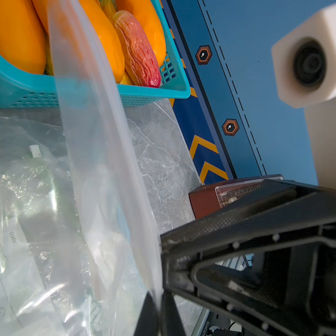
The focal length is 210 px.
Relative to my fingertips, how far to the side is the label near (11, 250)? Spell it out. -> left: six inches
how far do the fingers have to go forward to get to the label near (11, 250)
Spell it out. -> four inches
